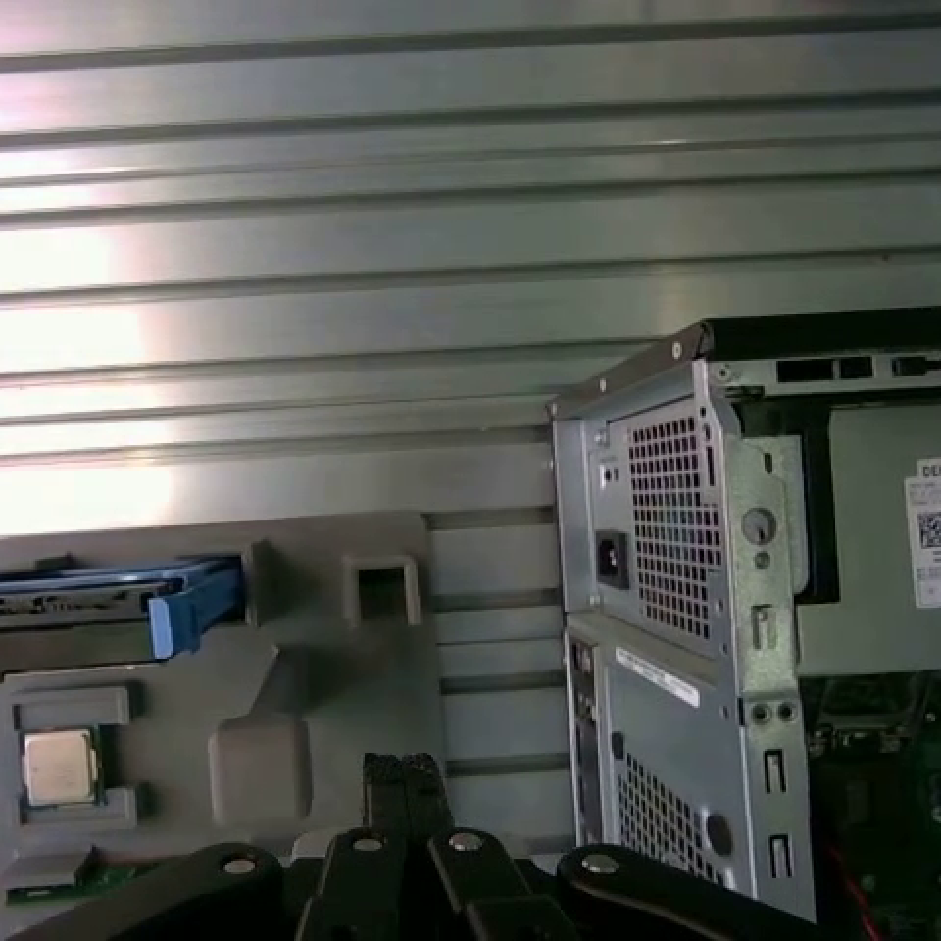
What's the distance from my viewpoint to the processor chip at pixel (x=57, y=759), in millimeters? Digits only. 350
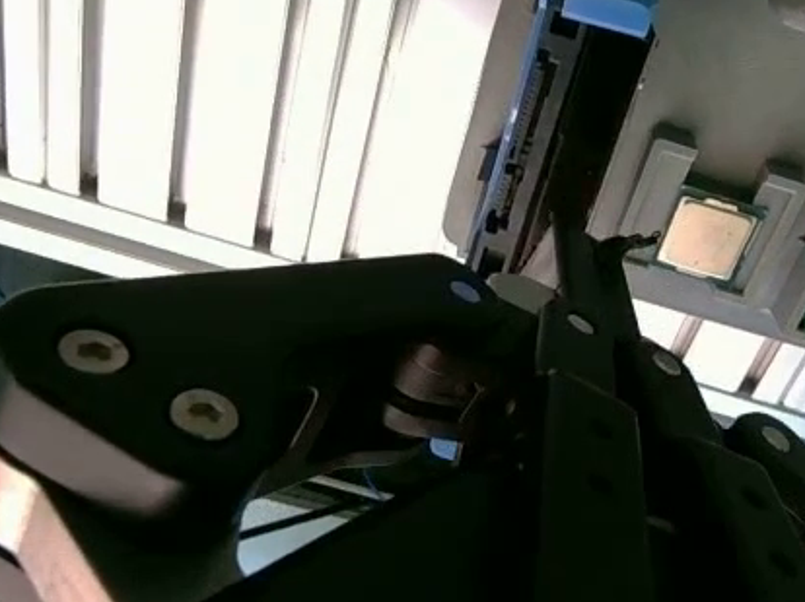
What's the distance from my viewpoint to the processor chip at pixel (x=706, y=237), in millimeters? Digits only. 313
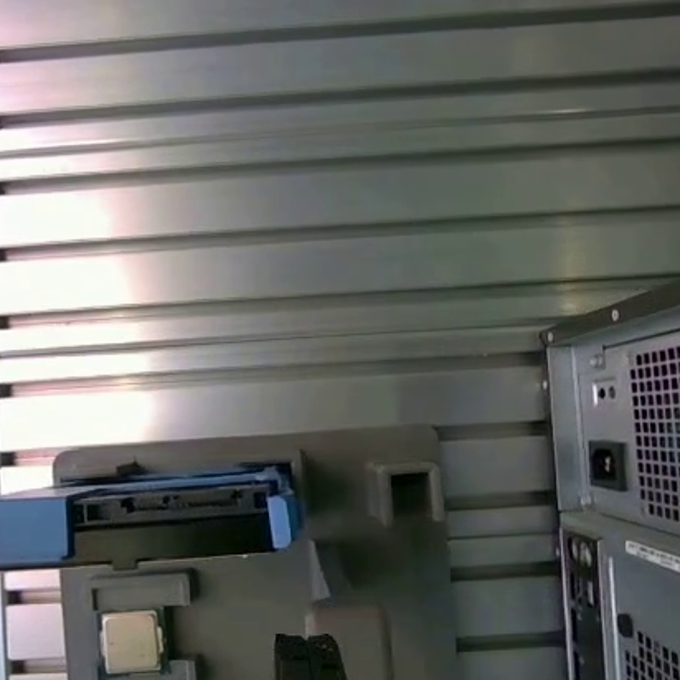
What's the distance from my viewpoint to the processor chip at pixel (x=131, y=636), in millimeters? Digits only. 350
